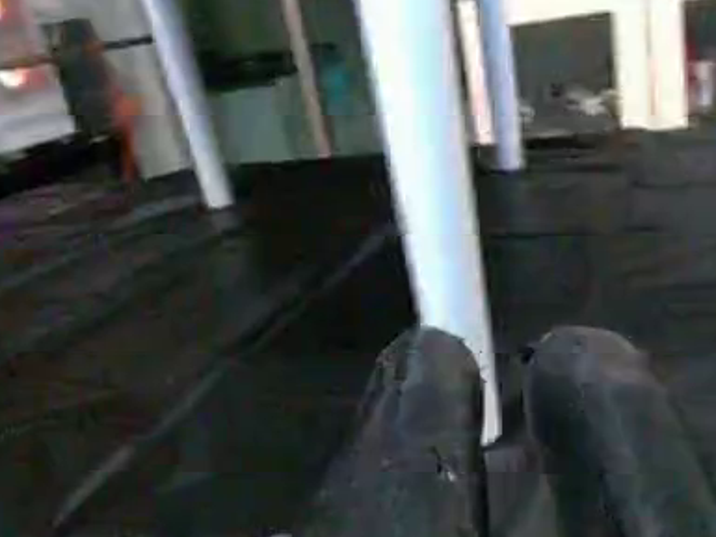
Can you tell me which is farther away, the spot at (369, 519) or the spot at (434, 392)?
the spot at (434, 392)
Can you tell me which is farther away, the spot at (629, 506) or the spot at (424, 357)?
the spot at (424, 357)
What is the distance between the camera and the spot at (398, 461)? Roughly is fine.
That's 8 centimetres.
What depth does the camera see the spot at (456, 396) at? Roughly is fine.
It's roughly 10 centimetres from the lens.
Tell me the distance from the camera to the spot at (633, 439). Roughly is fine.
About 8 centimetres from the camera.
